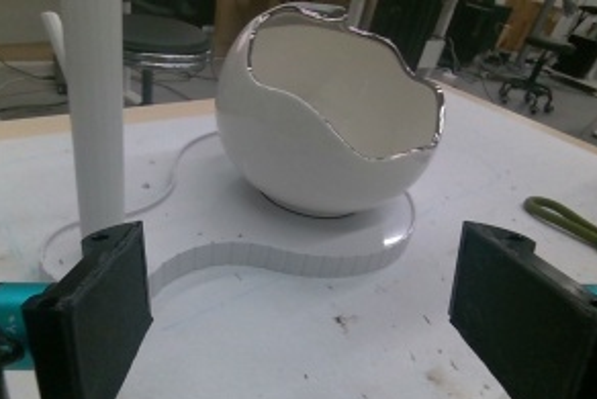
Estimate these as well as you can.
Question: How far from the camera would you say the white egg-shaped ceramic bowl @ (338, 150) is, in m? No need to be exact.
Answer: 0.22 m

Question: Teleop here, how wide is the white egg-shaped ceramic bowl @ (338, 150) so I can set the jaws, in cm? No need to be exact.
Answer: 13 cm

